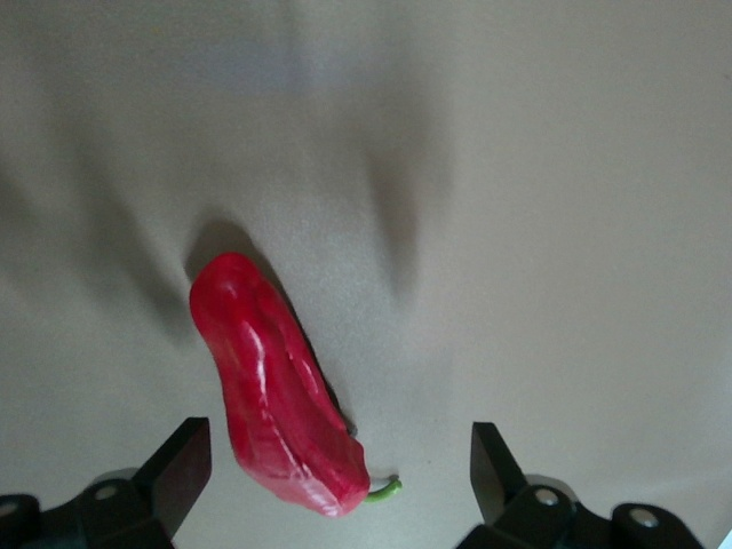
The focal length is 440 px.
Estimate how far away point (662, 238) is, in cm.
19.9
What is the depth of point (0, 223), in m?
0.135
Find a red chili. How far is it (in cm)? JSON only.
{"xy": [291, 440], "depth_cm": 16.2}
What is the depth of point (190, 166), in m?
0.139
